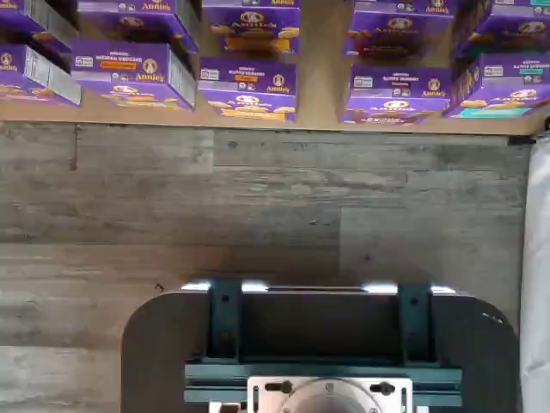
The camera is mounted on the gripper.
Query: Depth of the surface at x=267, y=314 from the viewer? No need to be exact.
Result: 67 centimeters.
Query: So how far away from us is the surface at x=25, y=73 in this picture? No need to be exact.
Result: 74 centimeters.
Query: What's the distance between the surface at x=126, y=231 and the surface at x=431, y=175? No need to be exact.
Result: 60 centimeters.
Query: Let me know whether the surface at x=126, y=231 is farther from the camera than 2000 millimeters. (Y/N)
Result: N.
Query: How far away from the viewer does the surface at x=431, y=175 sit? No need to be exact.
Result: 100 centimeters.
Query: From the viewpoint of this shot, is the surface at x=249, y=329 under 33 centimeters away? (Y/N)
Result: N.
